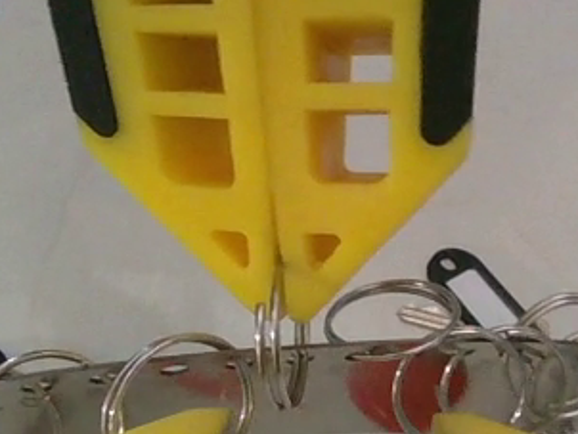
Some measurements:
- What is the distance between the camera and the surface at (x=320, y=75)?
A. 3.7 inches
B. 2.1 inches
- A.
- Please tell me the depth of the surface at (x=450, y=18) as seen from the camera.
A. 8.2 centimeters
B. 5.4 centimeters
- A.
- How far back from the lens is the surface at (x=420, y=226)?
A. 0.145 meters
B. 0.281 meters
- B.
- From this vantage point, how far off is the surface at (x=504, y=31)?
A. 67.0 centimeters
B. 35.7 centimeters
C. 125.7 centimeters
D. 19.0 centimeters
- B.
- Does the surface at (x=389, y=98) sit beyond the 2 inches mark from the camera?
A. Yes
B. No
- A.
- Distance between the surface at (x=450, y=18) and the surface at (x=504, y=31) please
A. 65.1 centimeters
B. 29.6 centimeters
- B.
